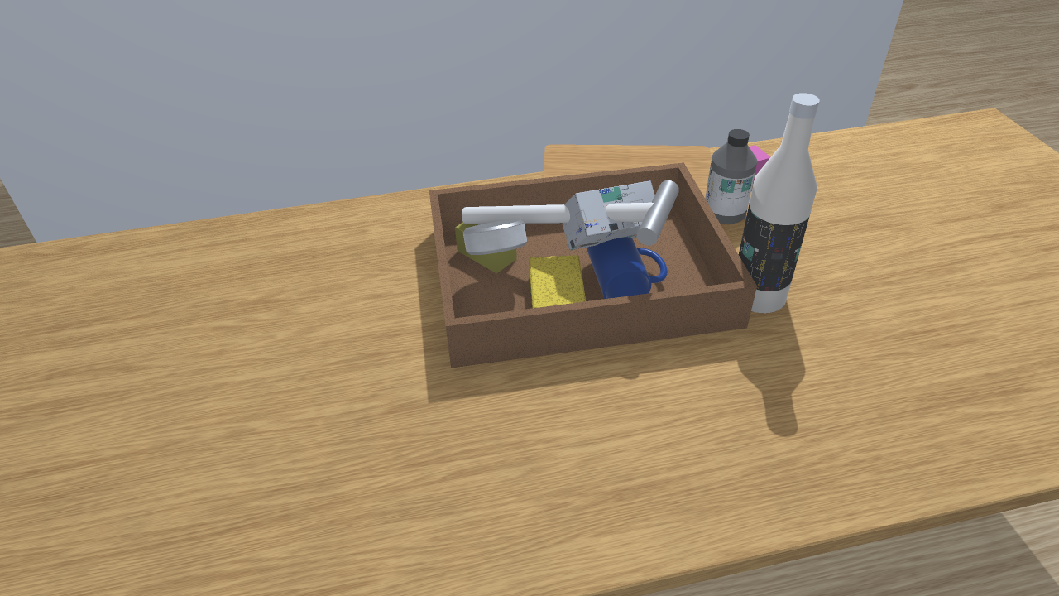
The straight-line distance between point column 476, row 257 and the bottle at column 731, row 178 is 40.2 cm.
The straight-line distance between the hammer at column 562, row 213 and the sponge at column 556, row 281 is 9.2 cm.
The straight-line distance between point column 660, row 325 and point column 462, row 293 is 28.4 cm.
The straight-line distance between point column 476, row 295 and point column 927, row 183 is 79.0 cm.
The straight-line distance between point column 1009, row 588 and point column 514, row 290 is 142.7 cm.
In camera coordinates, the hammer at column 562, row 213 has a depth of 104.4 cm.
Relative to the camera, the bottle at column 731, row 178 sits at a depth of 114.9 cm.
